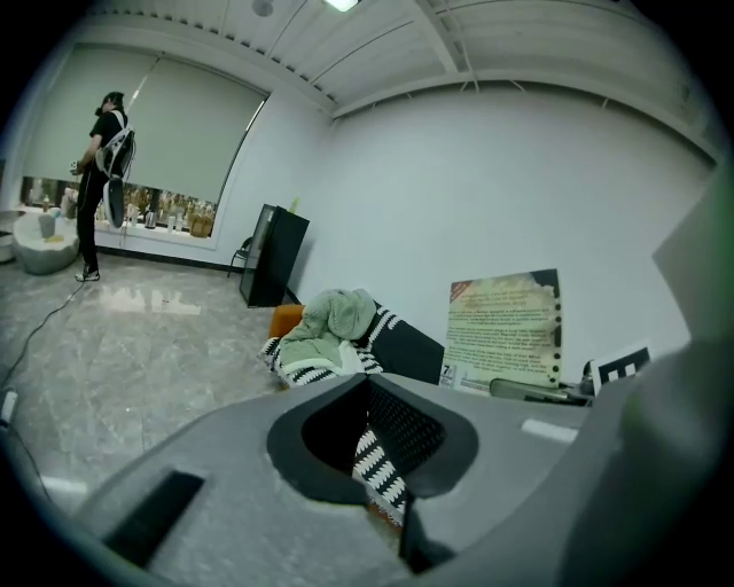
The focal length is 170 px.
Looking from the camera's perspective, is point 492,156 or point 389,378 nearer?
point 389,378

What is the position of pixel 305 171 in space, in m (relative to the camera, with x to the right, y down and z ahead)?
(-0.912, -1.737, 2.181)

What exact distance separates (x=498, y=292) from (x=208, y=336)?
5.510 ft

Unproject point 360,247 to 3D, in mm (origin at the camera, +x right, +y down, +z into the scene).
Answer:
(-63, -372, 1489)

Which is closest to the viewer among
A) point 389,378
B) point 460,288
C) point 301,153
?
point 389,378

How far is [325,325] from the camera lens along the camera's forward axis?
3.325 ft

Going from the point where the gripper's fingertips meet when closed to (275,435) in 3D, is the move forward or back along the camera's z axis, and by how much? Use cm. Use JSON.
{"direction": "back", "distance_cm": 6.5}

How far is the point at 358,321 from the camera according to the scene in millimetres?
1094

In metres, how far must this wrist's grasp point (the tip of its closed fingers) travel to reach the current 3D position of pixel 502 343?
0.195

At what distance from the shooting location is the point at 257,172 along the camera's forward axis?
5.954 feet

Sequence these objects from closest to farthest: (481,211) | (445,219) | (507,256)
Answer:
(507,256) → (481,211) → (445,219)

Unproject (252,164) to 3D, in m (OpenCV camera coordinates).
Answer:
(-1.506, -1.643, 1.735)

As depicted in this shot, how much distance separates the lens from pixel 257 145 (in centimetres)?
164.7

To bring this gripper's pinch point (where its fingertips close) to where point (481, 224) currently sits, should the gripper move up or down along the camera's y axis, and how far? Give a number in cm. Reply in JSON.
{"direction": "up", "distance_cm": 44.9}

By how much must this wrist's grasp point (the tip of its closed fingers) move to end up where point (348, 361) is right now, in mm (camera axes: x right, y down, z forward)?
(-113, 329, 764)

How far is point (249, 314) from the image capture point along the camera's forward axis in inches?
60.30

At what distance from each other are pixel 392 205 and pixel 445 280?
76.4cm

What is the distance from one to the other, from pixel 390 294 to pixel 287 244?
1.189m

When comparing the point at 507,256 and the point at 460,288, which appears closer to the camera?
the point at 460,288

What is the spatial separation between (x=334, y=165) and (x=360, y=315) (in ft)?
6.818

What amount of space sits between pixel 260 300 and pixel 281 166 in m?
1.845

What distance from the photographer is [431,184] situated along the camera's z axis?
114.0 centimetres

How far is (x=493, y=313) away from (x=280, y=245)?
5.945 ft

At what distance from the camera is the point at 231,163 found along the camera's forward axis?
1.585 metres

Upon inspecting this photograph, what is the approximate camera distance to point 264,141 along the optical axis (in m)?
1.675

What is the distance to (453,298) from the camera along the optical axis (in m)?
0.280

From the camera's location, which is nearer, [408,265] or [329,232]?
[408,265]
